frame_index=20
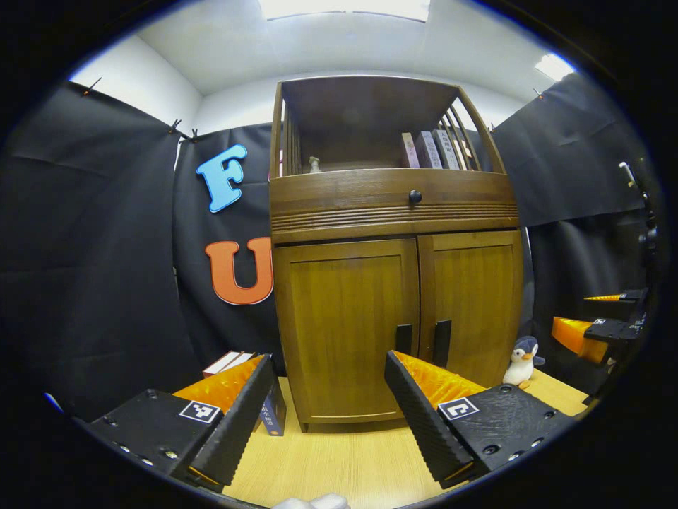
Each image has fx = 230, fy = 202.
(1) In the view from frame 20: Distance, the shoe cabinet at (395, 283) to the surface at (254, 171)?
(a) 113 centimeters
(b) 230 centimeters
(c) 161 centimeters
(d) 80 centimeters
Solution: d
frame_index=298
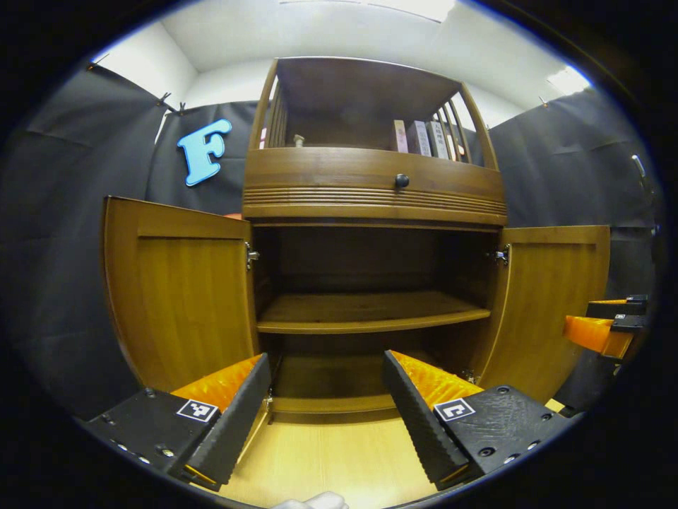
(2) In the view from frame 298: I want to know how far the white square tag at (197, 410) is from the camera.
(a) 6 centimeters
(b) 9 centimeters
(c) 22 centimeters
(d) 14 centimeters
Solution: a
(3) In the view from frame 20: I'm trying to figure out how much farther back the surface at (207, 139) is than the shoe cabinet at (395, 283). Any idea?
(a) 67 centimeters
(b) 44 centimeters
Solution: b
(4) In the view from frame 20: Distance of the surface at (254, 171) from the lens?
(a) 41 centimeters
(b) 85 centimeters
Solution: b
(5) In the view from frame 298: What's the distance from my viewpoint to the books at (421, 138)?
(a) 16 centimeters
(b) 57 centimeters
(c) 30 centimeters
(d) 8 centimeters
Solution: b
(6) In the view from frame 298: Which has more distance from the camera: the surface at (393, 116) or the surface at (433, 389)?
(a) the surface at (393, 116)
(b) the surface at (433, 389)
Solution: a
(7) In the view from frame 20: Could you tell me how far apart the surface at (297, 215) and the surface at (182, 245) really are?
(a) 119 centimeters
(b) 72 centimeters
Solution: b
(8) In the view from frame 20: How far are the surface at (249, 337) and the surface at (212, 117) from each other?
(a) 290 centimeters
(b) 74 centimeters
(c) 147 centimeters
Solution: c
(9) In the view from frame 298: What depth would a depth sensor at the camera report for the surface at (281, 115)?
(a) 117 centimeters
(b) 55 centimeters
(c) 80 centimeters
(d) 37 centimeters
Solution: b
